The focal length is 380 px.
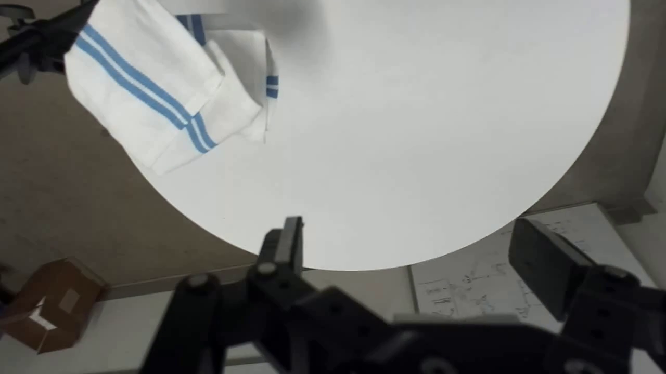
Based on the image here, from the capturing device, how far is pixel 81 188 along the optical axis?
1.705 meters

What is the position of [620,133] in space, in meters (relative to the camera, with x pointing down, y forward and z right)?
(-0.216, 1.489, 1.114)

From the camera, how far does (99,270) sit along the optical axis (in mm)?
2074

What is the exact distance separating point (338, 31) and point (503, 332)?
1.867 feet

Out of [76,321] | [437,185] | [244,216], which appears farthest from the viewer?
[76,321]

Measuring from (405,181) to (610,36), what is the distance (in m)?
0.391

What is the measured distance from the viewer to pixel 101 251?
1969 millimetres

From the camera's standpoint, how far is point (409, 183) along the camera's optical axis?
29.96 inches

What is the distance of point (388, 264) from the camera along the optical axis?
3.032 feet

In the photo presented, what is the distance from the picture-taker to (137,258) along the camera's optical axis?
6.542ft

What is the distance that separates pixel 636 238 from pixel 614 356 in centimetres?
191.3

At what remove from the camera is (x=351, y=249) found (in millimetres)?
897

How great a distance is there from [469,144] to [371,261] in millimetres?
373

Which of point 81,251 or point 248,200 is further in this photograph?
point 81,251

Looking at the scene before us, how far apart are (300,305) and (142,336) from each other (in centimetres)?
211.9

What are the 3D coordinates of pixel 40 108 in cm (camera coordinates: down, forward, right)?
(-30.5, 145.6, -112.0)

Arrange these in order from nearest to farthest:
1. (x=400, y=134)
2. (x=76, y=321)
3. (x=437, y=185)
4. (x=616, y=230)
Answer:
(x=400, y=134)
(x=437, y=185)
(x=616, y=230)
(x=76, y=321)

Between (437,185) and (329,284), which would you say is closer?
(437,185)

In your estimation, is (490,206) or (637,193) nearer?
(490,206)

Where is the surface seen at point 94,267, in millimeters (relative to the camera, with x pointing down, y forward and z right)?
(425, 2057, -1288)

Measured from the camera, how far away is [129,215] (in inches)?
70.84

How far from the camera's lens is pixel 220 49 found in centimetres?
35.9

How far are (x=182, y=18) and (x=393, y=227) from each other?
1.959ft
